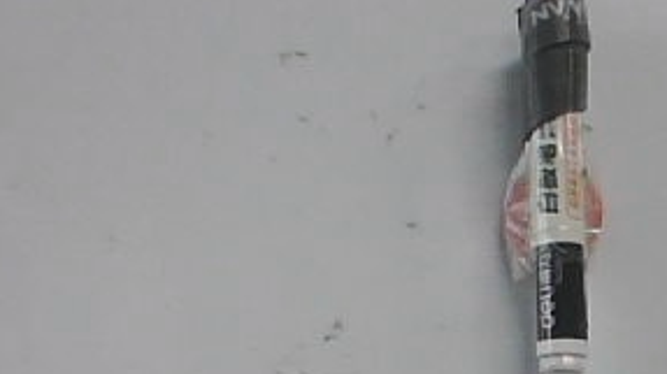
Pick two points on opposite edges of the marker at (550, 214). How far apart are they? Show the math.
Real size ≈ 1.7 cm
Opposite edges: (528, 216), (588, 213)
Apparent size = √((588 − 528)² + (216 − 213)²) = 60 px
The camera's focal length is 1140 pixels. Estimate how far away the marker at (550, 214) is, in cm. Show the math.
Distance from the camera = focal length × real size ÷ apparent size = 1140 × 1.7 ÷ 60 = 32.3 cm
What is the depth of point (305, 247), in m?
0.36
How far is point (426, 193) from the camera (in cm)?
36.0
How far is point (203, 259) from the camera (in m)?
0.36
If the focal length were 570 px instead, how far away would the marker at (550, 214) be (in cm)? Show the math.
Distance from the camera = focal length × real size ÷ apparent size = 570 × 1.7 ÷ 60 = 16.1 cm
